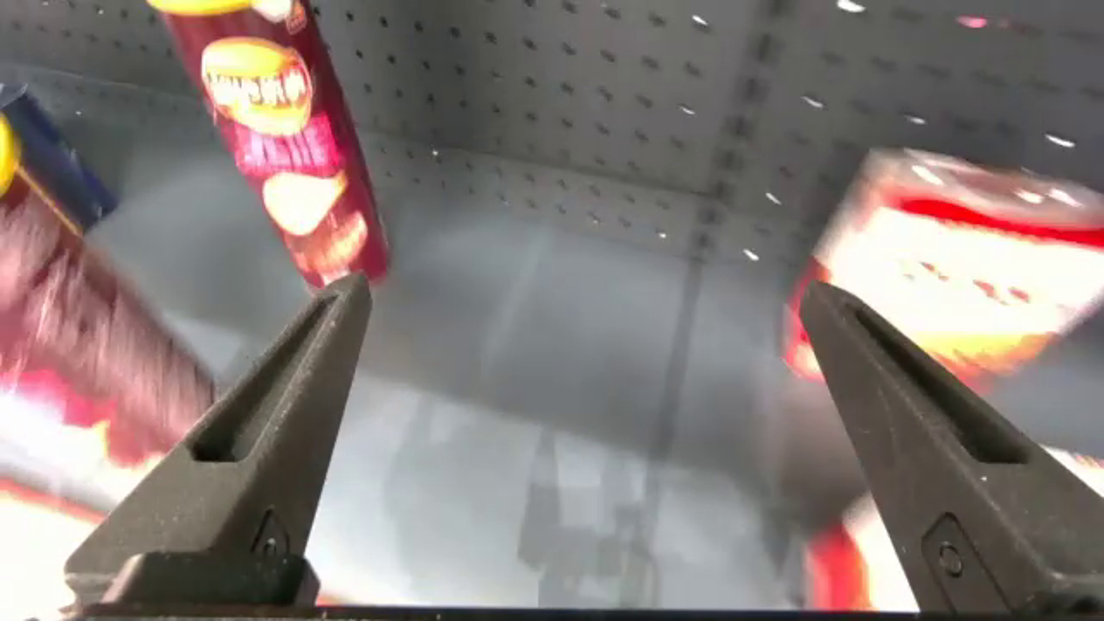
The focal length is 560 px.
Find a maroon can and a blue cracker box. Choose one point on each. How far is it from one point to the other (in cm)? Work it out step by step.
Maroon can: pixel (254, 54), depth: about 25.4 cm
Blue cracker box: pixel (81, 197), depth: about 44.1 cm
Difference across the image: about 23.6 cm
Depth difference = 44.1 - 25.4 = 18.7 cm
Total distance = sqrt(difference across the image^2 + depth difference^2) = sqrt(23.6^2 + 18.7^2) = 30.1 cm
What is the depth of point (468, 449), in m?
0.335
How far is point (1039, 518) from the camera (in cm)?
6.5
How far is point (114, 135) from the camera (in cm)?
50.5
